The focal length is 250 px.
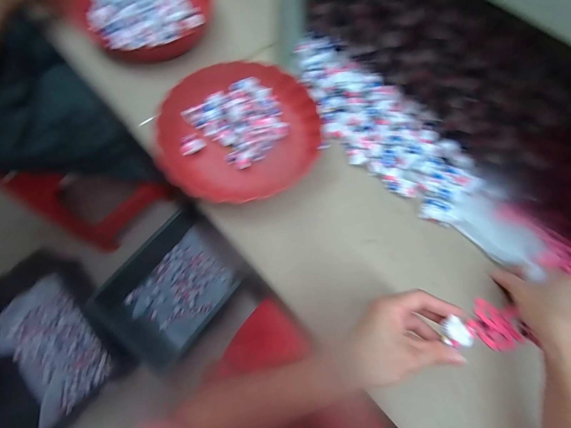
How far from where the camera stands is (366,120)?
39.1 cm

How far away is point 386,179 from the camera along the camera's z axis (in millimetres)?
392

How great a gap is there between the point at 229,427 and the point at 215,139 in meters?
0.371

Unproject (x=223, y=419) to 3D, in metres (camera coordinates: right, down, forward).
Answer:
(-0.066, 0.219, 0.269)

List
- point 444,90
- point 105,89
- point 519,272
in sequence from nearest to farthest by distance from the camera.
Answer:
point 519,272 < point 444,90 < point 105,89

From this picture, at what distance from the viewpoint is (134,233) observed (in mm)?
1040

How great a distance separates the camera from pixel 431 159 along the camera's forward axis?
385 millimetres

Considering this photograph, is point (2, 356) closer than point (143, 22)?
No

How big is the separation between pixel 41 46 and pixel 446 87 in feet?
2.631

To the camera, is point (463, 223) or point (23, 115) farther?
point (23, 115)

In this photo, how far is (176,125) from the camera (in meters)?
0.402

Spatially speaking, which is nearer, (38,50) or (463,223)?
(463,223)

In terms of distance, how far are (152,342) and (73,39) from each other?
816 mm

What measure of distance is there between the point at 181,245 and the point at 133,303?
26.8 centimetres

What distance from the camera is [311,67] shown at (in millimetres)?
414

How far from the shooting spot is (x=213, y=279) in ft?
3.282

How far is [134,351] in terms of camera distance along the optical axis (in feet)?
2.639

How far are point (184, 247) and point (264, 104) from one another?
0.799 m

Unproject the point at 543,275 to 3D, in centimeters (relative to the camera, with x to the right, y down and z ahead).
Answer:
(30.6, 7.3, 30.1)

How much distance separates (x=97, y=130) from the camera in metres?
0.743

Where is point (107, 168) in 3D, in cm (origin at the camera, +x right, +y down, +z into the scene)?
(-62.2, -16.0, 88.3)

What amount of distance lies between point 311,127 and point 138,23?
0.374 meters

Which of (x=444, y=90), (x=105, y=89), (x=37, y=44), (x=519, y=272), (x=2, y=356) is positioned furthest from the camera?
(x=2, y=356)
